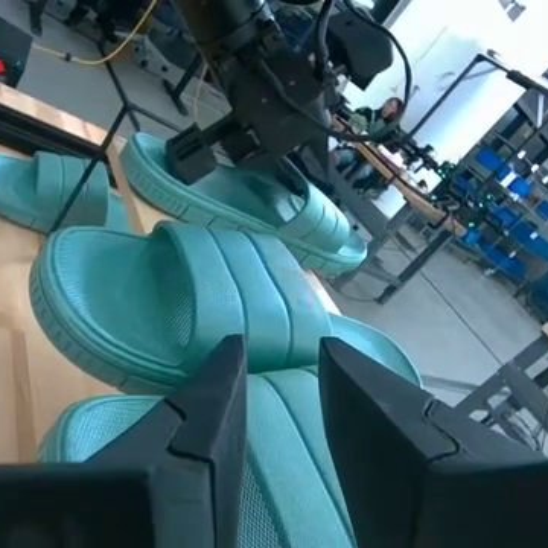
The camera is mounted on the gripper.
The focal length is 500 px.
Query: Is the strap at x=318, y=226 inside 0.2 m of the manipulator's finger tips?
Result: No.
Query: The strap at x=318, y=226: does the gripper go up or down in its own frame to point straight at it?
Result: Down.
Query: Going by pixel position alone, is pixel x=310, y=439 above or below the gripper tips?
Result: Below.
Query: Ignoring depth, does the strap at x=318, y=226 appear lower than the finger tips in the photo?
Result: No.
